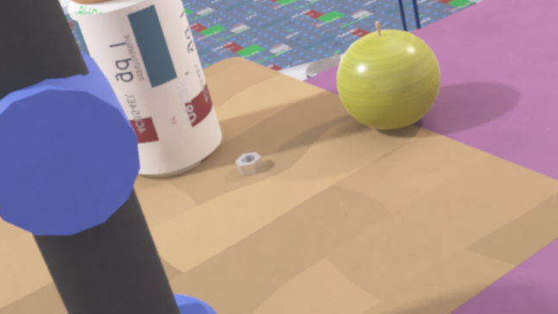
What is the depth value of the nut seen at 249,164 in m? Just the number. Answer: 0.592
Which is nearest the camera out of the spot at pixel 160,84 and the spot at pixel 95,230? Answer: spot at pixel 95,230
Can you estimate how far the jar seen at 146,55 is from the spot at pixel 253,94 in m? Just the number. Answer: 0.154
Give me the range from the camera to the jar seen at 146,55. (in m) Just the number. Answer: 0.575
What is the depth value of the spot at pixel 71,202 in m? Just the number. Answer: 0.335
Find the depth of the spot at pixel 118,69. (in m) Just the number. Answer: 0.579
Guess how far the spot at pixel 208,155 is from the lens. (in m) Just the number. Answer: 0.627
